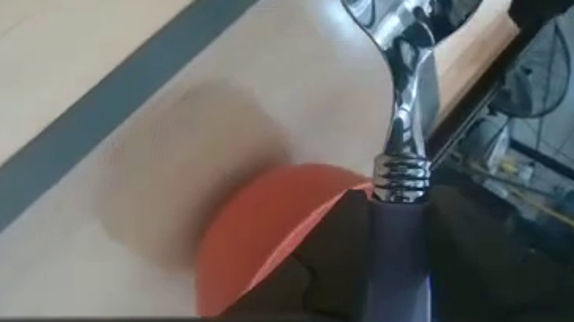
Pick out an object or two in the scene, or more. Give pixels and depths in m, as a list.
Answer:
- purple handle (394,291): 0.097 m

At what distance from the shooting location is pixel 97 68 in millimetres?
229

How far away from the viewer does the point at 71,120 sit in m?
0.235

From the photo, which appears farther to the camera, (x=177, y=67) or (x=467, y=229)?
(x=177, y=67)

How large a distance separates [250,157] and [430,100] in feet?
0.726

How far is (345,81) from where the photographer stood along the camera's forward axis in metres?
0.363

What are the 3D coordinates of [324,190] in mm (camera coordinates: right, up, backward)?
(23, -17, -299)

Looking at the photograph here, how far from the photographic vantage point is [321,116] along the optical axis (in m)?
0.366

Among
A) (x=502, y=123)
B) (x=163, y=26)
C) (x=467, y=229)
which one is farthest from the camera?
(x=502, y=123)

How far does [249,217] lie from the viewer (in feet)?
0.972

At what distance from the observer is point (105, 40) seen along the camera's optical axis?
0.225m

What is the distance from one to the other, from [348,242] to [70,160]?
19.8 cm

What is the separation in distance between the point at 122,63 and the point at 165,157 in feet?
0.210

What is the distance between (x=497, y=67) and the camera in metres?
0.530

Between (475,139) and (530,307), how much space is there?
306.8 cm

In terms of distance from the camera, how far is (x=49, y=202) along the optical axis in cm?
25.2

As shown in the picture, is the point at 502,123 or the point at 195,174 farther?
the point at 502,123

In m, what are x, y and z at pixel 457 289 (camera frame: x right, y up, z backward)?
(0.027, -0.020, -0.079)
